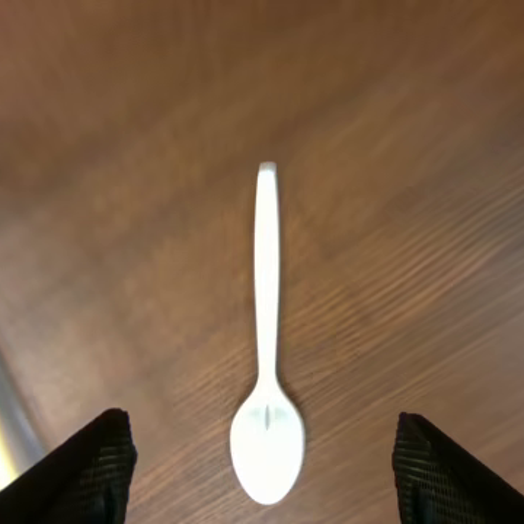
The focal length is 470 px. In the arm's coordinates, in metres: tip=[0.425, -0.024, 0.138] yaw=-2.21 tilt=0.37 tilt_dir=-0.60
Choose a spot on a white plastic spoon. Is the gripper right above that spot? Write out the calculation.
White plastic spoon: at (268, 428)
Spot straight below the gripper: (268, 315)
Gap right in the picture ≈ 0.000 m
Gap up in the picture ≈ -0.057 m
Picture right, in the arm's axes = (cos(yaw), sin(yaw)) = (cos(-2.21), sin(-2.21)) = (-0.597, -0.803)
Picture up, in the arm's axes = (-sin(yaw), cos(yaw)) = (0.803, -0.597)
Move = gap right * picture right + gap up * picture up = 0.000 * (-0.597, -0.803) + (-0.057) * (0.803, -0.597) = (-0.046, 0.034) m
Target = tip + move = (0.425, -0.024) + (-0.046, 0.034) = (0.379, 0.010) m
Distance to move = sqrt((-0.046)^2 + 0.034^2) = 0.057 m
Lined up (within 0.02 m)? 0.057 >= 0.02, so no
